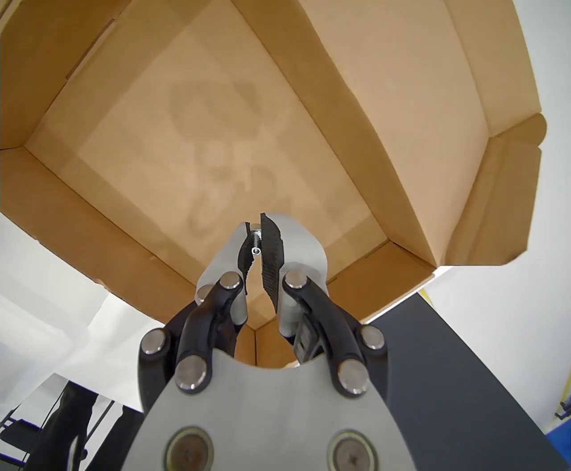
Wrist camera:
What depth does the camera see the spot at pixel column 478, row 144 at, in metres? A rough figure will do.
About 0.22 m.
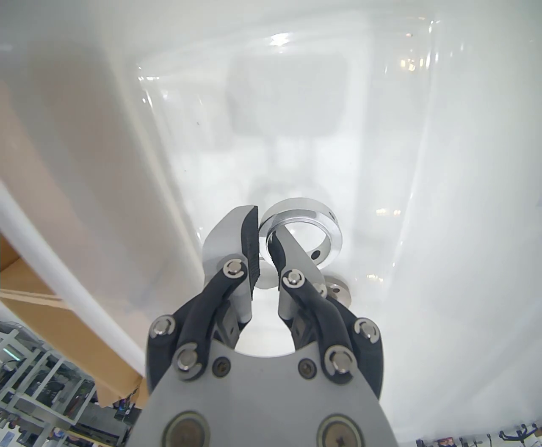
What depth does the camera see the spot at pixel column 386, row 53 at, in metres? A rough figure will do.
About 0.10 m.
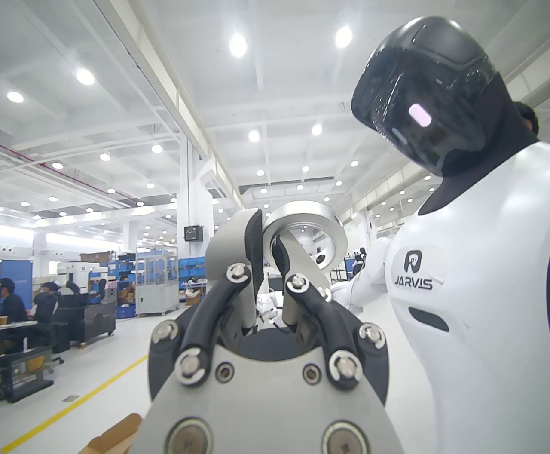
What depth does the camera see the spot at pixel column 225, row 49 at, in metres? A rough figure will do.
About 4.35 m.
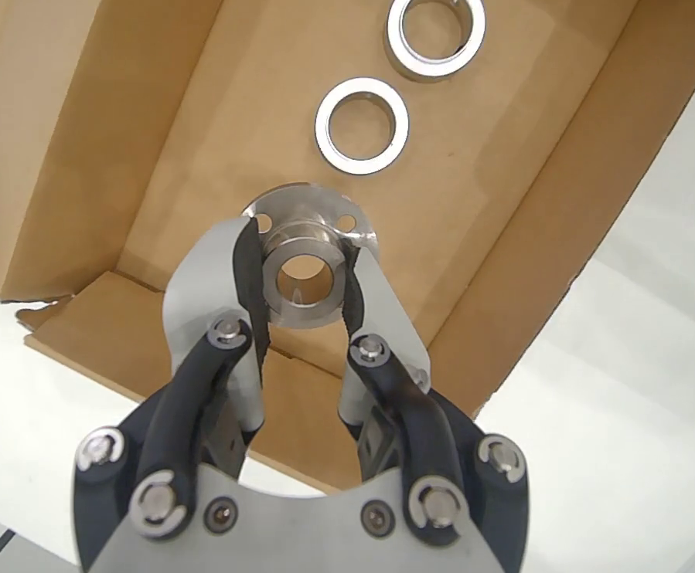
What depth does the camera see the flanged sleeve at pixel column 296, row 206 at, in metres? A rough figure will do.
About 0.12 m.
